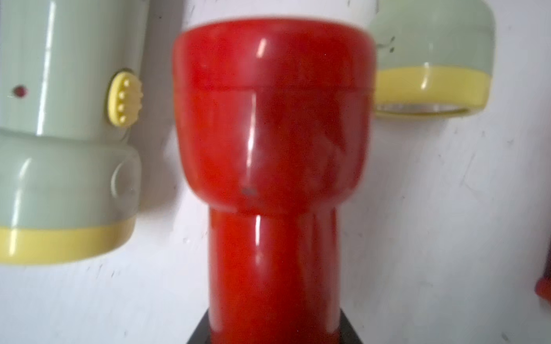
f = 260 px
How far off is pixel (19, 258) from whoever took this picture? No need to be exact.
7 cm.

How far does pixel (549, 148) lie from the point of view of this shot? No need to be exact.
15 cm.

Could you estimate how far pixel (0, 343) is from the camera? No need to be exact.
12 cm.

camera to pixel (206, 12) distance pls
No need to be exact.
11 cm.

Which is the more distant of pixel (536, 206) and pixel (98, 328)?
Pixel (536, 206).

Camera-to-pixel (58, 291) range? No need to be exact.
12 cm.

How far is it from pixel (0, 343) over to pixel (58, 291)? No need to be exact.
3 cm.

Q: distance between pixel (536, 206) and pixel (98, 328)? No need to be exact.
24 cm.

